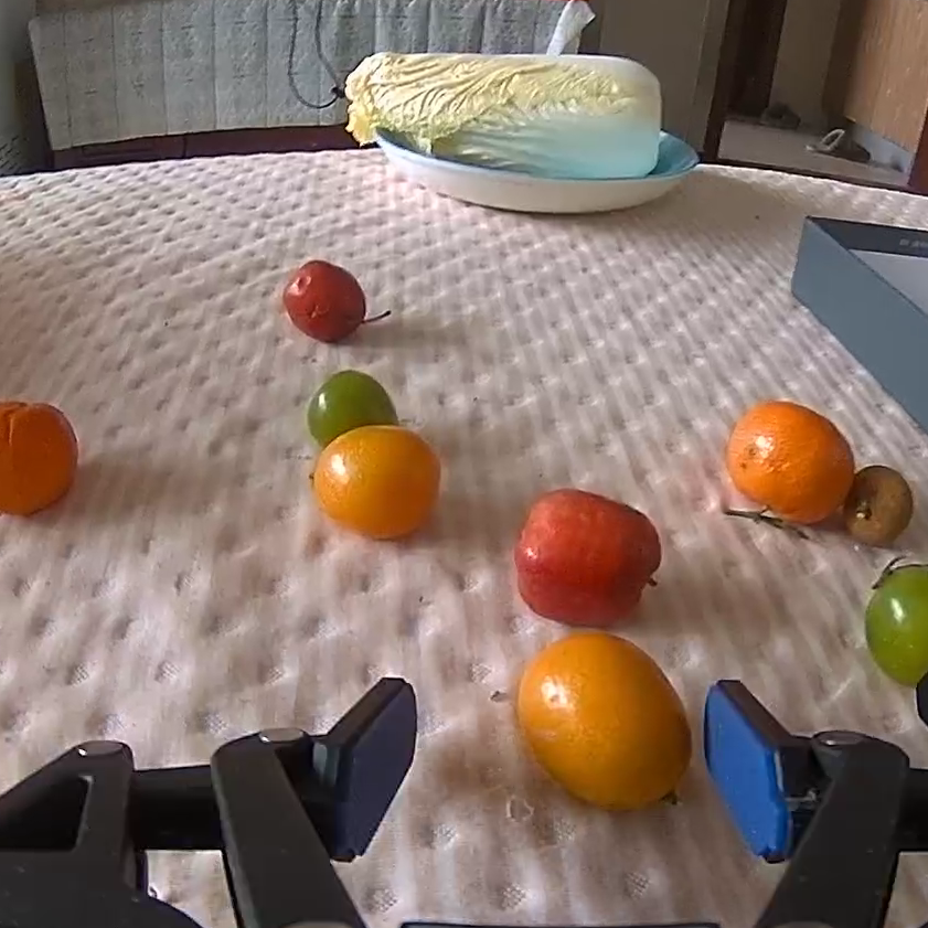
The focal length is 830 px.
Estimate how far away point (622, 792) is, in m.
0.16
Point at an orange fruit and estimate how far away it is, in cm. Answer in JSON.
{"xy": [597, 712], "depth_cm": 15.6}
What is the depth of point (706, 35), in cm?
198.5
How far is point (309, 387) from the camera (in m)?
0.28
